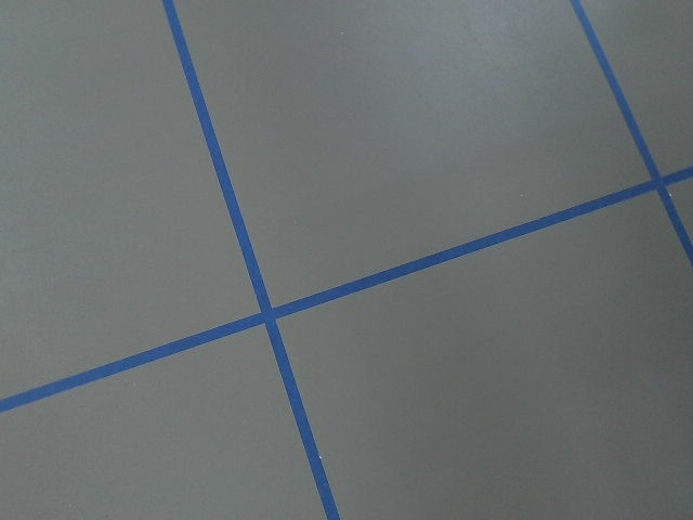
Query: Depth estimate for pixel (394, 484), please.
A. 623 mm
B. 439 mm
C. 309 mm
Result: B. 439 mm
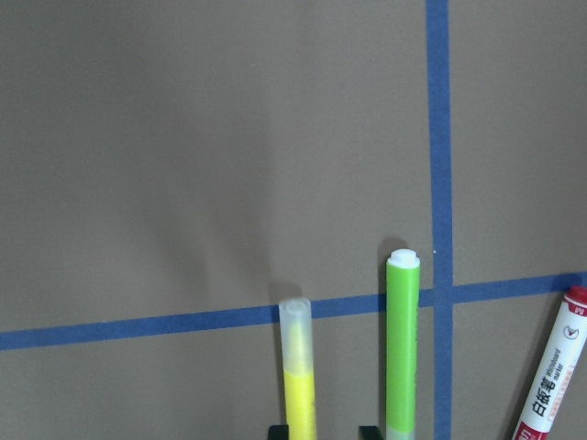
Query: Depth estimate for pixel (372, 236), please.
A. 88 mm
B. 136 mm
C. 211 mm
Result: C. 211 mm
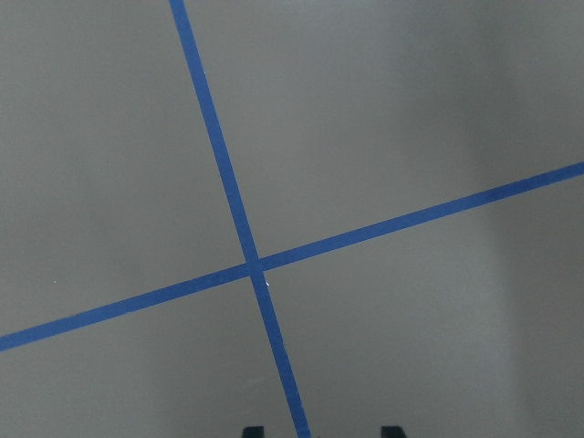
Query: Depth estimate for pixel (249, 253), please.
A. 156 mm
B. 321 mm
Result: B. 321 mm
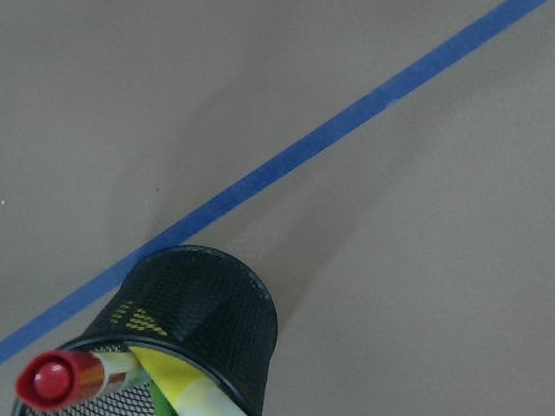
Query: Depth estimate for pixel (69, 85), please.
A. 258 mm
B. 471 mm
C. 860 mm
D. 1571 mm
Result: A. 258 mm
